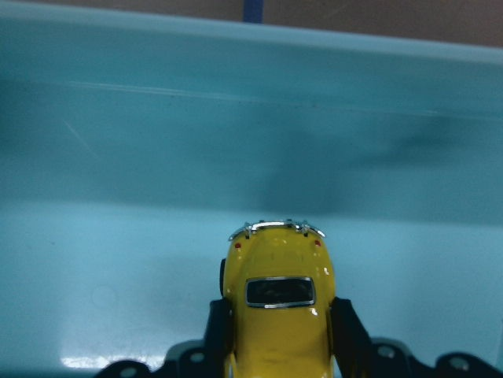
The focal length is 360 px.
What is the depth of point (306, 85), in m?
0.148
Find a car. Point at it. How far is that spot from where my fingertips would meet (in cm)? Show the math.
Where the fingertips would meet: at (280, 323), depth: about 16.0 cm
Car: at (277, 303), depth: about 13.6 cm
Ahead = object depth - fingertip depth = 13.6 - 16.0 = -2.4 cm
Right of the fingertips: about -0.3 cm
Down from the fingertips: about -1.6 cm
Total distance = sqrt(ahead^2 + right^2 + down^2) = sqrt((-2.4)^2 + (-0.3)^2 + (-1.6)^2) = 2.9 cm
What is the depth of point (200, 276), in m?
0.202
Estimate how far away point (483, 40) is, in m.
0.197
